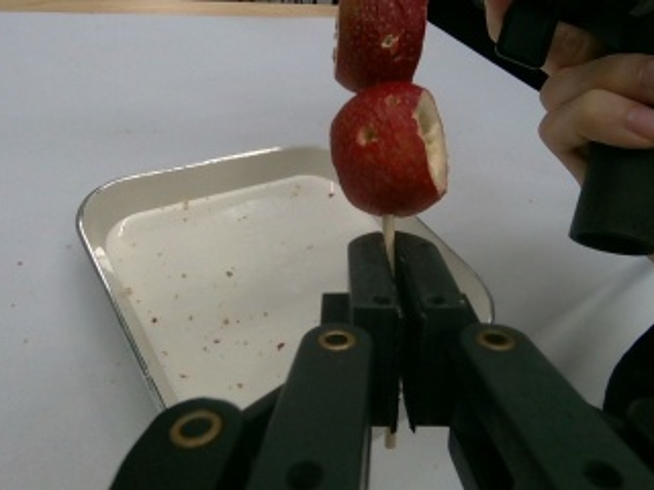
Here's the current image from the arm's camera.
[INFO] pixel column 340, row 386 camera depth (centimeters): 6
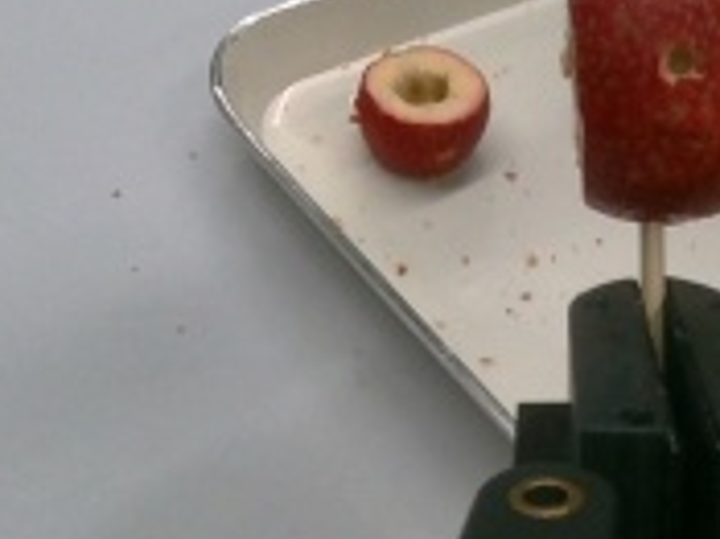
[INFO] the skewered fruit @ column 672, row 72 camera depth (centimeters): 7
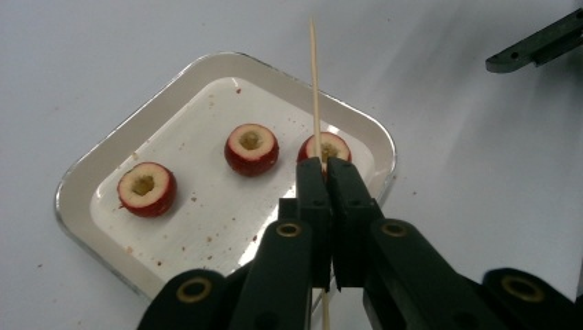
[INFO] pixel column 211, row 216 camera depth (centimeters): 17
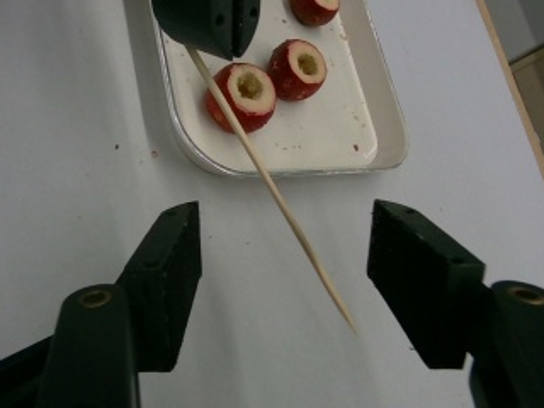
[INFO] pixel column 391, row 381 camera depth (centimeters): 19
